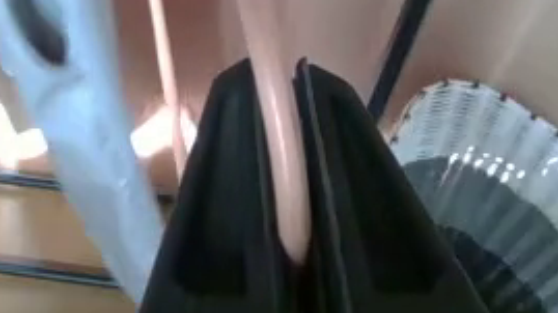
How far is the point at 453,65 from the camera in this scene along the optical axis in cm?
99.3

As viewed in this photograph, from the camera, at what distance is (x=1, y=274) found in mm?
1081

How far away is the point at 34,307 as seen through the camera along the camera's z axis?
3.515 feet

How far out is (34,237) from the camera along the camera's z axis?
1.101 metres

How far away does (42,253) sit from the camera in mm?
1094
